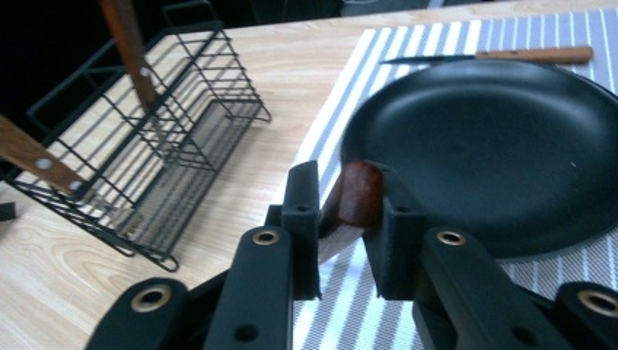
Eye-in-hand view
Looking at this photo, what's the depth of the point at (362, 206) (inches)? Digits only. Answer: 3.3
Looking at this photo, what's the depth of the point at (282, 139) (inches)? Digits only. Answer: 14.4
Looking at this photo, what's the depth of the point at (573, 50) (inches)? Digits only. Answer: 11.9
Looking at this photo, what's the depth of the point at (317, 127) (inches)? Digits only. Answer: 14.2
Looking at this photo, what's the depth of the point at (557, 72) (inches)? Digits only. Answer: 10.7
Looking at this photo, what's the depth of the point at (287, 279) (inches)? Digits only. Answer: 2.3
